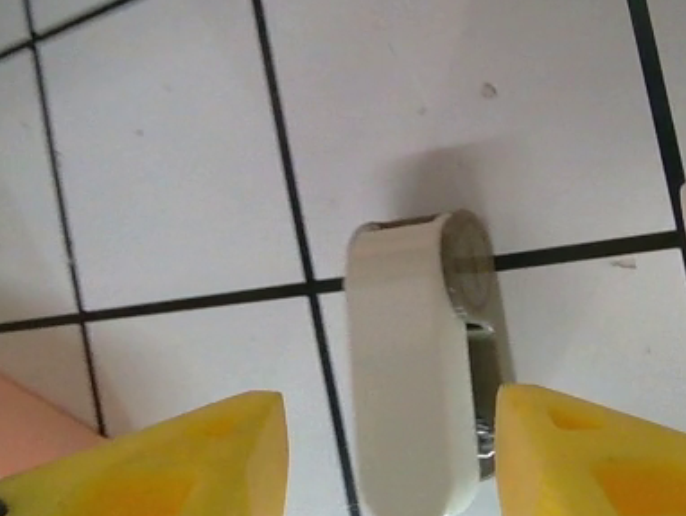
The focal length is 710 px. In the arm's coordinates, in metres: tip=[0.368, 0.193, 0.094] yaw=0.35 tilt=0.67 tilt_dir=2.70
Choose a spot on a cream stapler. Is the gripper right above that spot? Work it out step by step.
Cream stapler: pixel (410, 329)
Where the gripper would land: (561, 307)
Gap right in the picture ≈ -0.022 m
Gap up in the picture ≈ 0.000 m
Picture right, in the arm's axes = (cos(yaw), sin(yaw)) = (cos(0.35), sin(0.35)) = (0.939, 0.343)
Picture up, in the arm's axes = (-sin(yaw), cos(yaw)) = (-0.343, 0.939)
Move = gap right × picture right + gap up × picture up = -0.022 × (0.939, 0.343) + 0.000 × (-0.343, 0.939) = (-0.021, -0.008) m
New position = tip + move = (0.368, 0.193) + (-0.021, -0.008) = (0.347, 0.185) m
Length of the move = √((-0.021)² + (-0.008)²) = 0.022 m
Lined up (within 0.02 m)? 0.022 ≥ 0.02, so no
